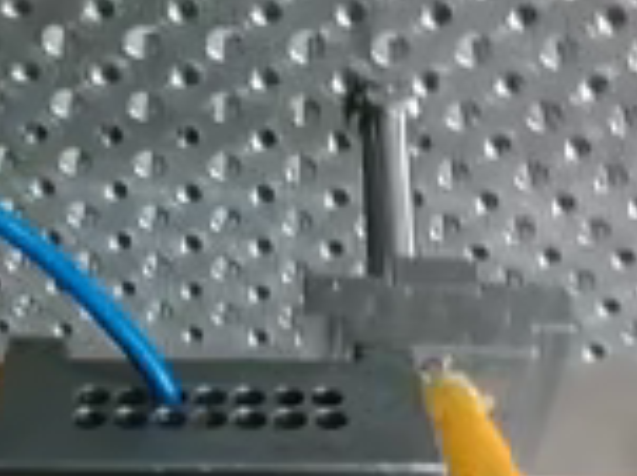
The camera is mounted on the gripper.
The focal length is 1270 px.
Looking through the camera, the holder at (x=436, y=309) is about 21.2 cm away.
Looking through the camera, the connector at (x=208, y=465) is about 11.0 cm away.
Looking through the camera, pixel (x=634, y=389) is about 40.1 cm away.
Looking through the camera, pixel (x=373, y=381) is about 12.1 cm away.
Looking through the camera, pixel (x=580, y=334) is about 38.2 cm away.
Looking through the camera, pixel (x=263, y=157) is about 33.3 cm away.
